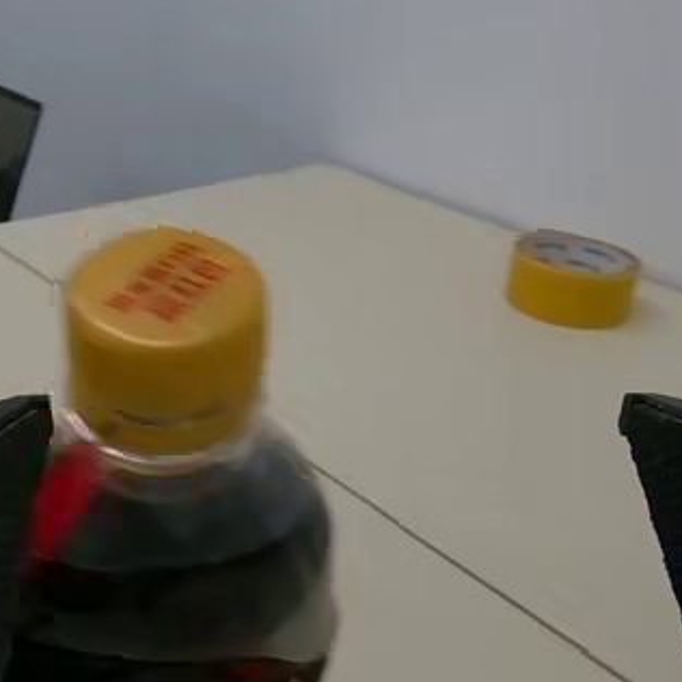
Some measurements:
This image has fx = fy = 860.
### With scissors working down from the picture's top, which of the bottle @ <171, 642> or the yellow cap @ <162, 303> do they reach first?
the yellow cap

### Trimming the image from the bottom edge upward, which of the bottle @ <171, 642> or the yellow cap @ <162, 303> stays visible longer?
the yellow cap

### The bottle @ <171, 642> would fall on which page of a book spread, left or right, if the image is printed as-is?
left

